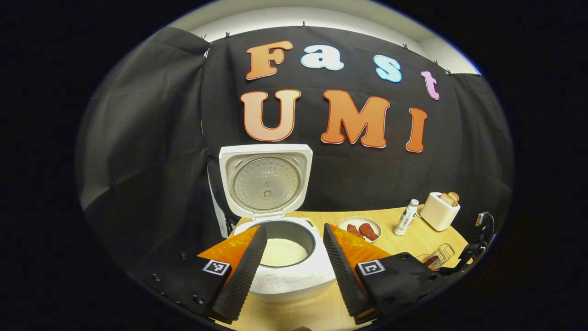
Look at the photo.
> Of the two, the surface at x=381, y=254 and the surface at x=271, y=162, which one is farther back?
The surface at x=271, y=162
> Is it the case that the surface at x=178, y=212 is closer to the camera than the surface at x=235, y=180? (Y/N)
N
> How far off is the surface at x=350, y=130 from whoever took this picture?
66.1 centimetres
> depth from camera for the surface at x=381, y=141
65.1 centimetres
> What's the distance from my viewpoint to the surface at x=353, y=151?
69.1 centimetres
